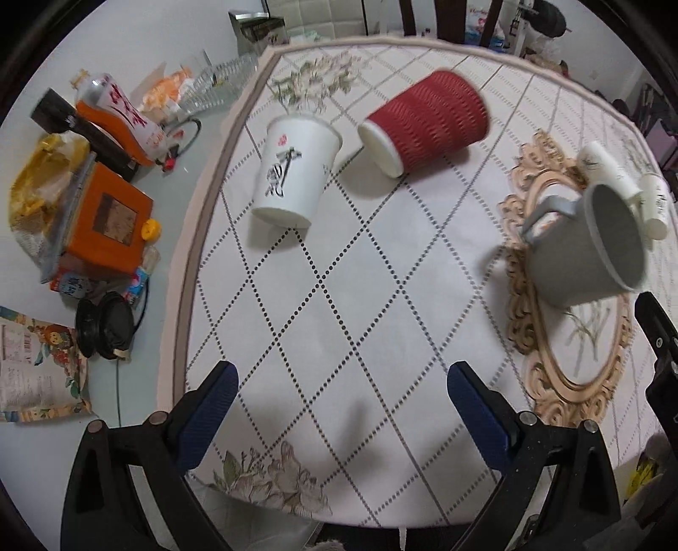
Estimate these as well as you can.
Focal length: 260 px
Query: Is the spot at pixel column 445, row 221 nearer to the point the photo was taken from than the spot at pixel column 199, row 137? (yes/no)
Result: Yes.
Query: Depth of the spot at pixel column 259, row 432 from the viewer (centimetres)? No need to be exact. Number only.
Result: 20
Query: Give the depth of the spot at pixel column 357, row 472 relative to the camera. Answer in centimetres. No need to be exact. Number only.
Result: 18
